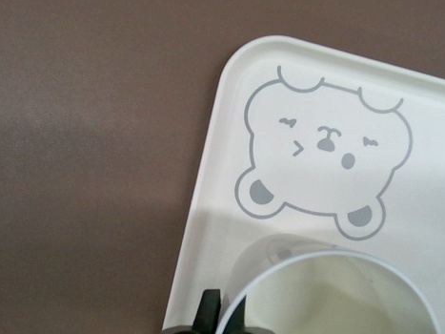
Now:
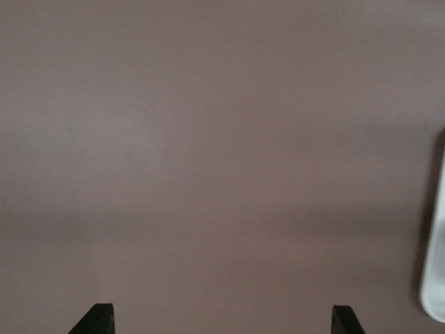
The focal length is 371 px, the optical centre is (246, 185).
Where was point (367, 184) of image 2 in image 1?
[84, 135]
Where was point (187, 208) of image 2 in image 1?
out of view
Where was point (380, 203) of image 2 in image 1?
[106, 173]
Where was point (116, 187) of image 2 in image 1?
out of view
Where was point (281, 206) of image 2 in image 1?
out of view
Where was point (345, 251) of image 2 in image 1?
[35, 253]
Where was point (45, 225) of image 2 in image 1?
out of view
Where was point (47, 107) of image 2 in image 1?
out of view
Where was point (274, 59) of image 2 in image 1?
out of view
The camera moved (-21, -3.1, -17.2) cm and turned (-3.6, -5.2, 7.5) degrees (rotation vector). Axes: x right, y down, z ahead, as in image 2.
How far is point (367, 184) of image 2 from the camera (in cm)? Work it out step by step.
Same point in image 1: (84, 135)
Lens distortion: small
Without the rotation = (84, 135) rotated by (3.6, 5.2, -7.5) degrees = (115, 132)
Disparity in x = 115 − 367 = -252 px
Pixels from centre = 115 − 246 = -131 px
Depth = (focal length × move right − pixels from centre × move ahead) ÷ disparity = (371 × (-21) − (-131) × (-17.2)) ÷ (-252) = (-7791 − 2253.2) ÷ (-252) = -10044.2 ÷ (-252) = 39.9 cm
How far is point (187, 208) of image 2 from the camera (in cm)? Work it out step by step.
Same point in image 1: out of view, so can't triangulate
Depth by eye ≈ 40.4 cm
